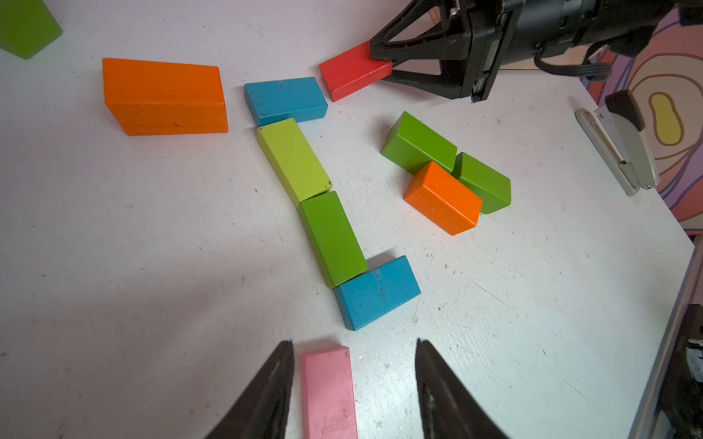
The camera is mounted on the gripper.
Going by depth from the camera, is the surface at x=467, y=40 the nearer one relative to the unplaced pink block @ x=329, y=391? No.
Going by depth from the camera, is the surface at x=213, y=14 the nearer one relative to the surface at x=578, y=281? Yes.
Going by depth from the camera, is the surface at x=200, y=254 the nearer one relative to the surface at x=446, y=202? Yes.
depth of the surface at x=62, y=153 143 mm.
